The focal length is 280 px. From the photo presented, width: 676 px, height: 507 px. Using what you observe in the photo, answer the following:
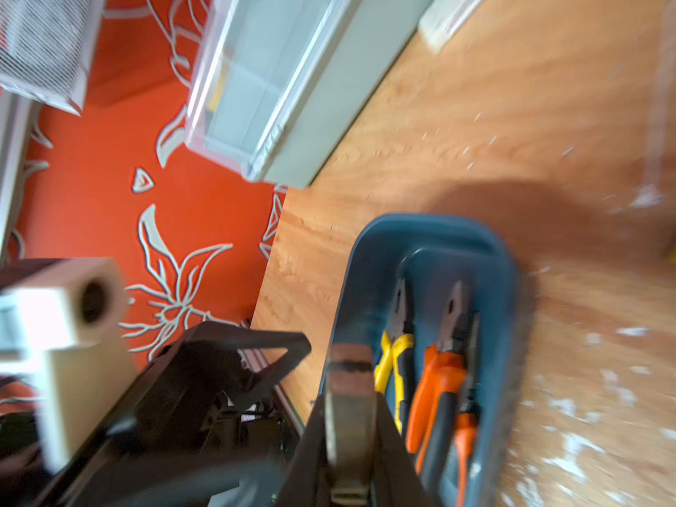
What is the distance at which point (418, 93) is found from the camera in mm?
346

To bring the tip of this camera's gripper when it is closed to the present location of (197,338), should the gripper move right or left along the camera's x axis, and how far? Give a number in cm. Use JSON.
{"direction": "left", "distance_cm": 9.3}

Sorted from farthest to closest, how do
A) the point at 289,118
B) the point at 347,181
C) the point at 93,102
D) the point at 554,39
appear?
the point at 93,102 → the point at 347,181 → the point at 289,118 → the point at 554,39

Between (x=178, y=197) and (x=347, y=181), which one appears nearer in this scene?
(x=347, y=181)

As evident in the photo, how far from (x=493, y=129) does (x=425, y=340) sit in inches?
7.79

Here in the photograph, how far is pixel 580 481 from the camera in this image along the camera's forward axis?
17.1 cm

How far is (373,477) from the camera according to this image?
6.5cm

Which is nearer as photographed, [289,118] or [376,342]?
[376,342]

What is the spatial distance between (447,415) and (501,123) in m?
0.239

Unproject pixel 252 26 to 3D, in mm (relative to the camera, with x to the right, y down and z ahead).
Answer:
(-100, -248, 333)

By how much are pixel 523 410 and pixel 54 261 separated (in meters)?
0.292

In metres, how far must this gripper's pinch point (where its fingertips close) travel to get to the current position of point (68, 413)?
0.128

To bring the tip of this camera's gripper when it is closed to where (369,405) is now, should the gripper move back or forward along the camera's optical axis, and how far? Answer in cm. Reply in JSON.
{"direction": "back", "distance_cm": 2.6}

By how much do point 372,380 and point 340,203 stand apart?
0.390 m

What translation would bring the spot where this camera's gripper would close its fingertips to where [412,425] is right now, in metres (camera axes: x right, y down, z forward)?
(0.061, 0.092, 0.154)

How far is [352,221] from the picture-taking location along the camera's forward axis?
414mm

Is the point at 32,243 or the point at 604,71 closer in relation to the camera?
the point at 604,71

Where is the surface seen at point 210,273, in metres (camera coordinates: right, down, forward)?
(-0.280, 0.040, 0.643)

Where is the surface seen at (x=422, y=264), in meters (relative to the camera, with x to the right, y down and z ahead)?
(0.089, 0.010, 0.294)

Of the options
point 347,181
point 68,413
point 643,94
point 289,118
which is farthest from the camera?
point 347,181

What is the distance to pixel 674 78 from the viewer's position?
165 mm

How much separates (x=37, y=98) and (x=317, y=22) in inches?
16.50

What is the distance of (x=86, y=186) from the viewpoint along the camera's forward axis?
50.5 cm

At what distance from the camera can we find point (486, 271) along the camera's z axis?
23.9cm

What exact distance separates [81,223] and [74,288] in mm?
518

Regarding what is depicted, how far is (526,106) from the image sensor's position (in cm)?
23.6

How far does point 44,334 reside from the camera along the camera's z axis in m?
0.121
